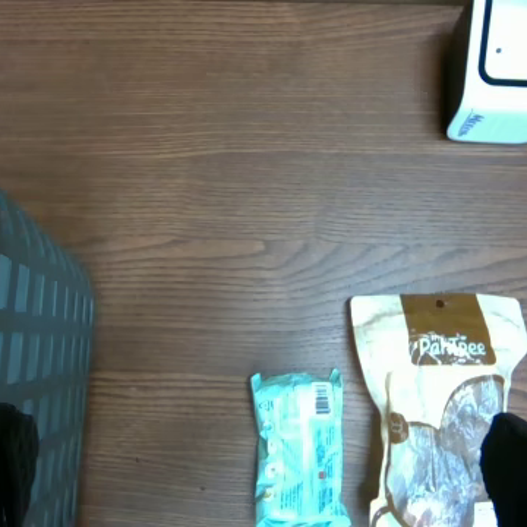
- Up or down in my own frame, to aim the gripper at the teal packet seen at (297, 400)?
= down
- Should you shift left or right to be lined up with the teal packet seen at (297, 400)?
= right
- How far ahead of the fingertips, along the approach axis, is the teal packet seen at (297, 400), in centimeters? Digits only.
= 23.5
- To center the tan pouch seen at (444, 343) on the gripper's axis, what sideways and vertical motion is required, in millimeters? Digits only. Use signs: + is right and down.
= (+155, +157)
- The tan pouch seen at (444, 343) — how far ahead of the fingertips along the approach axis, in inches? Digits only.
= 9.9
